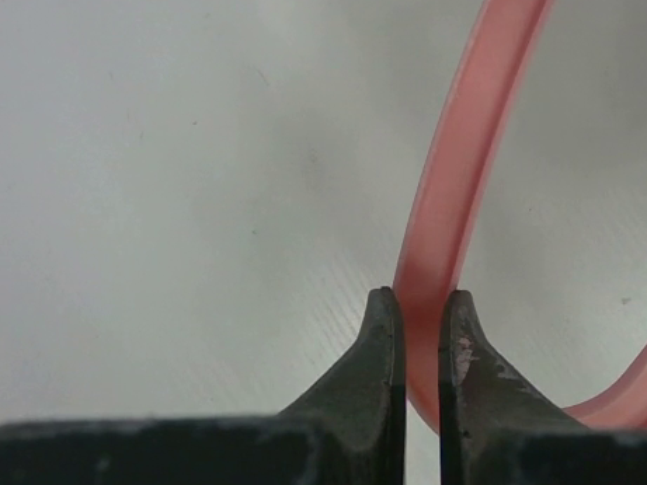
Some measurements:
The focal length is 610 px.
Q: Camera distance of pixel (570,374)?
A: 25.8 cm
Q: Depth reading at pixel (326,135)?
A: 27.8 cm
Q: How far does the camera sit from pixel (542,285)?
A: 25.8 cm
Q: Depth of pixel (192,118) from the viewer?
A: 29.2 cm
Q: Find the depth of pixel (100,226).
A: 30.6 cm
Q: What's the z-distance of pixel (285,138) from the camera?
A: 28.2 cm
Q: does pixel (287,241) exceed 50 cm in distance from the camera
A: no
